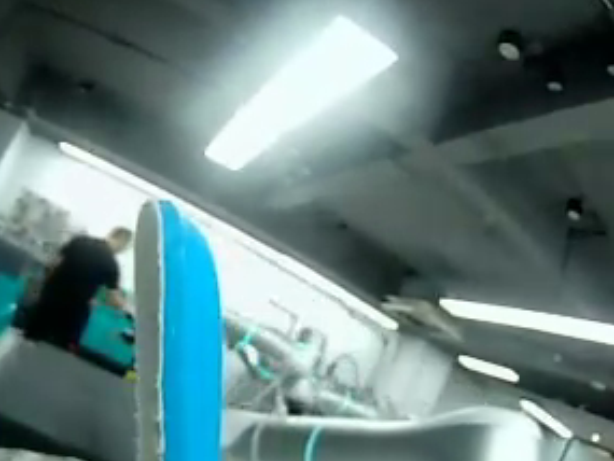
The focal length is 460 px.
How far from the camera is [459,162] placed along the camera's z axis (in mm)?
2798

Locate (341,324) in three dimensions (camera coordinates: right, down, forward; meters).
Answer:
(0.418, 1.069, 5.247)

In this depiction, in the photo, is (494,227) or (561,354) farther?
(561,354)

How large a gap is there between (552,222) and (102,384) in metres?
3.375

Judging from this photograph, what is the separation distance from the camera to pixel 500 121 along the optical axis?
7.668 ft

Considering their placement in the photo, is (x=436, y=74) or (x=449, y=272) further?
(x=449, y=272)

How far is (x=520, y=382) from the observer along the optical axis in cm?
556.3

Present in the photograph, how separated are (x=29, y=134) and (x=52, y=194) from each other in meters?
0.762

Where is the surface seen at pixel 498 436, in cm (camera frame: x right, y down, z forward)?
(19.7, 18.2, 38.2)

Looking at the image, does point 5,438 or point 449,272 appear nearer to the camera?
point 5,438

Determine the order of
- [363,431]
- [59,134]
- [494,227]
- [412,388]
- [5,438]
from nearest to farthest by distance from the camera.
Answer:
[363,431]
[5,438]
[494,227]
[59,134]
[412,388]

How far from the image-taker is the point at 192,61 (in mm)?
3330

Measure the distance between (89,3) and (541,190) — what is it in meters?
3.630

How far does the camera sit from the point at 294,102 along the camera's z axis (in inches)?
94.67

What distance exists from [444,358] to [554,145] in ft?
13.206

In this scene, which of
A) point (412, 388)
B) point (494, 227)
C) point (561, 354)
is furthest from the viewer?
point (412, 388)

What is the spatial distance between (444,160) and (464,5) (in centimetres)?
105.9

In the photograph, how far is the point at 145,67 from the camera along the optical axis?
360.6 centimetres

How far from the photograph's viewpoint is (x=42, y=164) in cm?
415.9

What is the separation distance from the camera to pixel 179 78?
360.1 cm

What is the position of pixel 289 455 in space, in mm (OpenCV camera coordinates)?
(-11, 274, 515)

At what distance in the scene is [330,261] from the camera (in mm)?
5117

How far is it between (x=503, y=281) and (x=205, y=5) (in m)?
3.539
